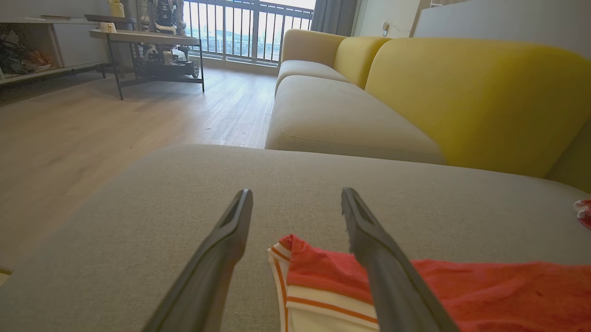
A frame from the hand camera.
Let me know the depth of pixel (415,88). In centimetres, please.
99.9
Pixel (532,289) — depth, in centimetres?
21.8
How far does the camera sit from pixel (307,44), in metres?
2.610
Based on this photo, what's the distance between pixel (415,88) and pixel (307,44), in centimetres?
201.5
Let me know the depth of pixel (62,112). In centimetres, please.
138.5
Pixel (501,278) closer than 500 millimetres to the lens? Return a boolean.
true
